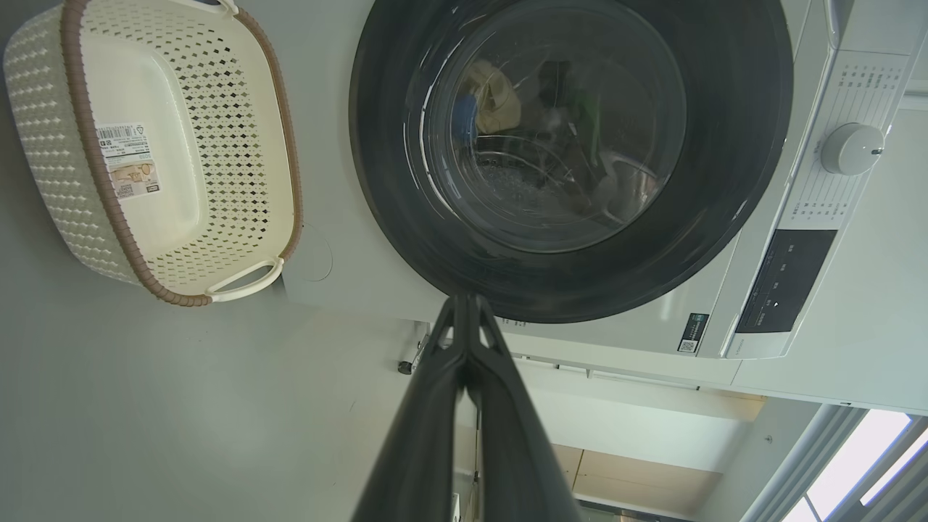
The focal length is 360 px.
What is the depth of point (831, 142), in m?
0.363
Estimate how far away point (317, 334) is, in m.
0.813
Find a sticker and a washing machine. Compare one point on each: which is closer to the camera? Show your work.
Sticker: pixel (124, 138), depth: about 37.6 cm
Washing machine: pixel (591, 160), depth: about 44.7 cm
Compare the depths: 37.6 < 44.7
Closer: sticker
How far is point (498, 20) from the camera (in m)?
0.396
